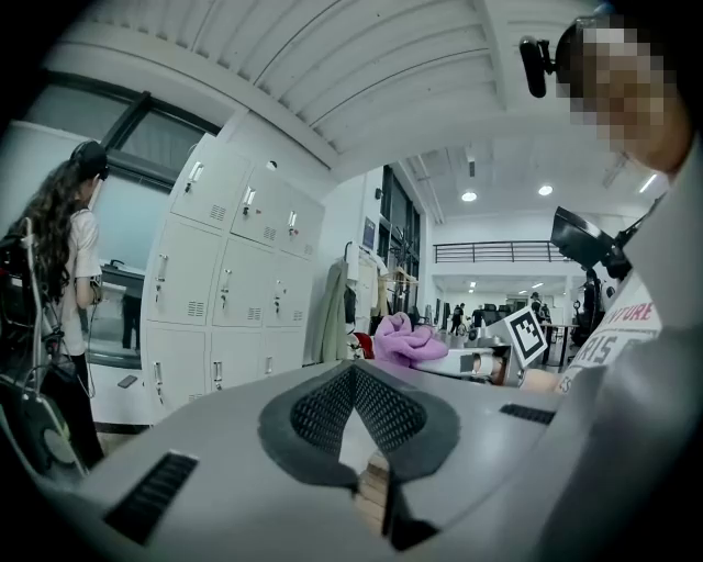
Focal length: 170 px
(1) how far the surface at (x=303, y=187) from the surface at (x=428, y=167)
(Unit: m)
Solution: 2.54 meters.
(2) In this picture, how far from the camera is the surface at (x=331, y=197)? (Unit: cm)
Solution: 173 centimeters.
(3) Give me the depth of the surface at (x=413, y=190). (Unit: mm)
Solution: 3059 millimeters.
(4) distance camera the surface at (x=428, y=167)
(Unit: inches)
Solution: 103 inches.
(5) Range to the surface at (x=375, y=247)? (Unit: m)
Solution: 2.41 meters.
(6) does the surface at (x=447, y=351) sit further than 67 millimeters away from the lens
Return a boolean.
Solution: True
